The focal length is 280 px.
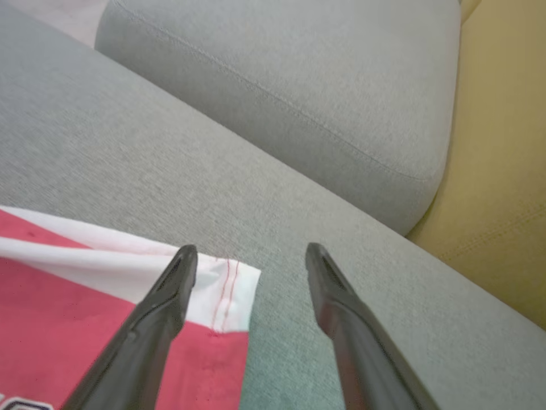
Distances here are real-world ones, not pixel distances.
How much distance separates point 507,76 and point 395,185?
224 millimetres

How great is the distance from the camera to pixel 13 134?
0.646ft

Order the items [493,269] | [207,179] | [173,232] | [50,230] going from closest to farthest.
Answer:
[50,230]
[173,232]
[207,179]
[493,269]

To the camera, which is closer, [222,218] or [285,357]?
[285,357]

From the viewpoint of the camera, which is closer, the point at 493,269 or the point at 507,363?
the point at 507,363

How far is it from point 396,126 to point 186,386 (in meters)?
0.353

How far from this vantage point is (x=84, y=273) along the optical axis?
0.502 ft

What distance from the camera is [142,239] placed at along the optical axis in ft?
0.601

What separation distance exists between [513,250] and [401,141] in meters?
0.168

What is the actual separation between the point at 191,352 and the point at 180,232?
0.081m

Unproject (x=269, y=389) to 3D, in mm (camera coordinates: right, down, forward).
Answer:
(-2, 110, 168)

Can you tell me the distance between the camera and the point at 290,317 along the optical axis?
201 mm

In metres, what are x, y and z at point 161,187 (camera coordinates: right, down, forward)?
(-0.089, -0.014, 0.221)

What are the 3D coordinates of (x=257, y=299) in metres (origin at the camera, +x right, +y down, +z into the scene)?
(-0.010, 0.066, 0.198)

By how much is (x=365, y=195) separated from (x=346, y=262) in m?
0.202

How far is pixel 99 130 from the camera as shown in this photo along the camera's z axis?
0.228m

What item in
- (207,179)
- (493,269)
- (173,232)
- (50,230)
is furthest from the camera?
(493,269)

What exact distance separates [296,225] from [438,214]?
24.8 centimetres

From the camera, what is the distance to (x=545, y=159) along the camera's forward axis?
28.6 centimetres

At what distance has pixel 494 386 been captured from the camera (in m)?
0.243

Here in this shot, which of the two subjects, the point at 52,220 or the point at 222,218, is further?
the point at 222,218

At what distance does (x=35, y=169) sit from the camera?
187 mm

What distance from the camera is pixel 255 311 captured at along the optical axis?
0.192 metres
